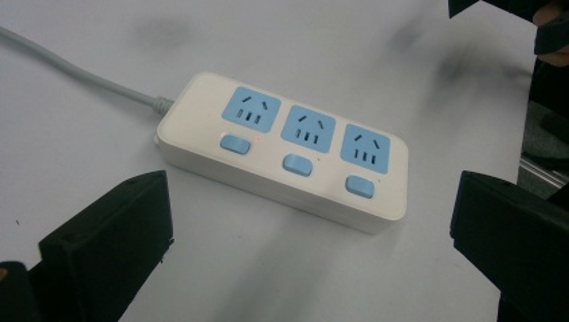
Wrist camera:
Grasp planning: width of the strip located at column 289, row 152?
7.4 cm
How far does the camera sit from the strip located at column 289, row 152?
19.1 cm
